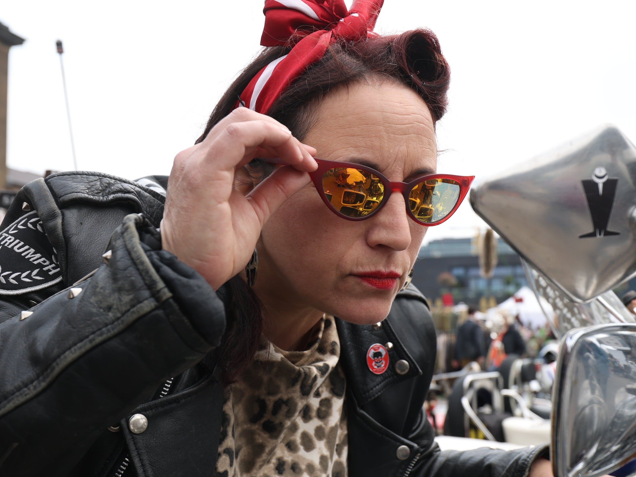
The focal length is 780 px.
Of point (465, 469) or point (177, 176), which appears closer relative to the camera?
point (177, 176)

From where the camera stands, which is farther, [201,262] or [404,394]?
[404,394]

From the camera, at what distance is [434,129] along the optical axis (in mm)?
1351

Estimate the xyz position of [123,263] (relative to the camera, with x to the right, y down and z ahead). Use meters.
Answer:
(-0.23, 0.03, 0.94)

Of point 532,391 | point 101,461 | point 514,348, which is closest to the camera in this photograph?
point 101,461

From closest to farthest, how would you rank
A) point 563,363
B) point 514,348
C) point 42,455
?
point 563,363 < point 42,455 < point 514,348

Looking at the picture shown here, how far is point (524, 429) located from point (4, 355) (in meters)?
3.38

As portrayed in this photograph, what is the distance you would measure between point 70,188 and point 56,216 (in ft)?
0.23

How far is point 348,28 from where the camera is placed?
1.39m

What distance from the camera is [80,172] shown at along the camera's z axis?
1.34m

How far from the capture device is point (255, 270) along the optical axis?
1369mm

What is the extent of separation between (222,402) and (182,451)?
0.12 meters

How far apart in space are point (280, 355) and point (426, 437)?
1.47 feet

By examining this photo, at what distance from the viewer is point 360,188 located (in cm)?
119

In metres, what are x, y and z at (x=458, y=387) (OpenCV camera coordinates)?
(0.94, 0.99, 5.06)

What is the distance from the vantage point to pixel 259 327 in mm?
1296

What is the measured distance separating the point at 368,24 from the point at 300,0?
130 mm

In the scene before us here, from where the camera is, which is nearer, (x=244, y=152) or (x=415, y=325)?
(x=244, y=152)

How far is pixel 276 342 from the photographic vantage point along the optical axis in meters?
1.43

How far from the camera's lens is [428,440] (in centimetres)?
164

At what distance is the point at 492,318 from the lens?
13.3 metres

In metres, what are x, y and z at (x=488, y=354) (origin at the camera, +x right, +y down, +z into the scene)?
(2.30, 1.57, 10.27)

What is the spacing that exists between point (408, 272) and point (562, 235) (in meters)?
0.46
